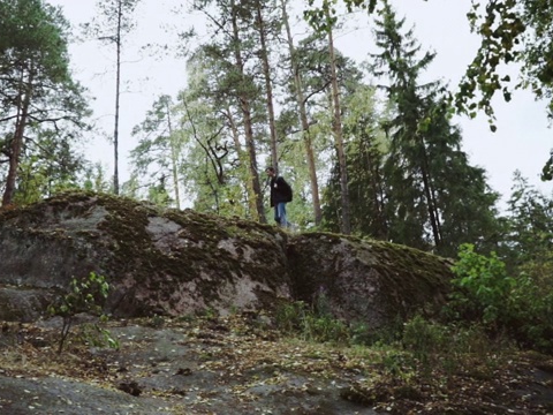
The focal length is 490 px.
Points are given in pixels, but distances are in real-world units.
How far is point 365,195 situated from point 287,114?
7.40 meters

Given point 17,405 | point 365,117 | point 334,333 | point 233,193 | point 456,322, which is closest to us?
point 17,405

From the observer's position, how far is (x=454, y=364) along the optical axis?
6034 mm

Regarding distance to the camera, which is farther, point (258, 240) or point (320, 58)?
point (320, 58)

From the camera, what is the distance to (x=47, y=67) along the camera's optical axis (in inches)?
797

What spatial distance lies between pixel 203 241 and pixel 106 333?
4393 mm

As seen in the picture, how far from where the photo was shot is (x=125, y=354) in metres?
6.17

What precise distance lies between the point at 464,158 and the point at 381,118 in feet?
16.0

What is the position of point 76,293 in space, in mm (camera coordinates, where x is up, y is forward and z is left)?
(-983, 5586, 2290)

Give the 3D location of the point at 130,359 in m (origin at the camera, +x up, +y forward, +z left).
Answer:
(-1.87, 6.05, 1.80)

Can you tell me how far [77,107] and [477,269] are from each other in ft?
60.9

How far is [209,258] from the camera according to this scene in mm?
9419

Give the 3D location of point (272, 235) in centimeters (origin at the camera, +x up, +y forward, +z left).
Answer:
(-62, 1094, 9)

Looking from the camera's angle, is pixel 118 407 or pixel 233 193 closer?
pixel 118 407

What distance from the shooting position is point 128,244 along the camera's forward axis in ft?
29.1

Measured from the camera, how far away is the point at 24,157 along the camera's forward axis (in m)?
20.9

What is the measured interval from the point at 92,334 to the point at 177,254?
2.84 meters

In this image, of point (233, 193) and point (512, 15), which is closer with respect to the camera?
point (512, 15)

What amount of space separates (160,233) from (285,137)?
14310 mm

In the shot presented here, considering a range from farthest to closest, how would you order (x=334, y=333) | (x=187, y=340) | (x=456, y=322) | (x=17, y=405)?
(x=456, y=322)
(x=334, y=333)
(x=187, y=340)
(x=17, y=405)

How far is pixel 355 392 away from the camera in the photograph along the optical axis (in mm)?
5073

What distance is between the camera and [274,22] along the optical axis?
17900 mm

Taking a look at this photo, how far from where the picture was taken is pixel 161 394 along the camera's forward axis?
193 inches
